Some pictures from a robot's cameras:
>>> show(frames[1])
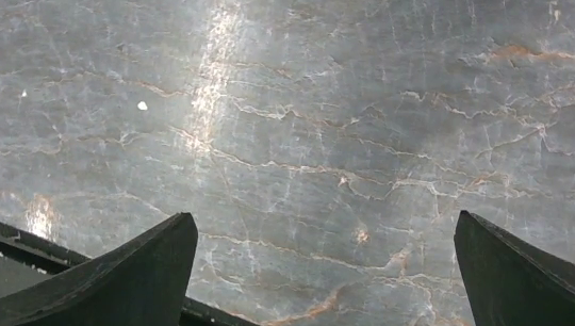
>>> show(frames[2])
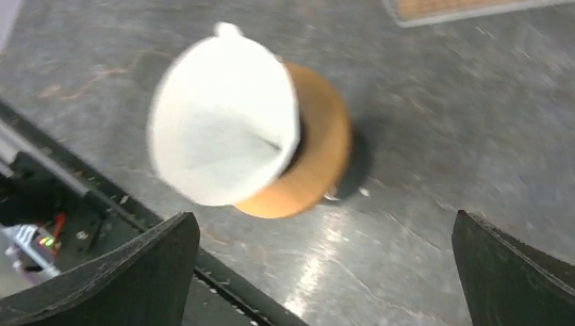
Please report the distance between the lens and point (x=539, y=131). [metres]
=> Close to 0.395 meters.
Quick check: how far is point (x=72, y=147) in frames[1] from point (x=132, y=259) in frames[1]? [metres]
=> Estimated: 0.305 meters.
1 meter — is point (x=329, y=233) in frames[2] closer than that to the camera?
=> yes
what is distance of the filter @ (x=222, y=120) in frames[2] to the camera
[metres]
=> Looks like 0.340 meters.
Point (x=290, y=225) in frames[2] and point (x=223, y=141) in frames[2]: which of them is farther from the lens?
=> Probably point (x=290, y=225) in frames[2].
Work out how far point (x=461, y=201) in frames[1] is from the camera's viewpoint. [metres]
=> Its depth is about 0.314 meters.
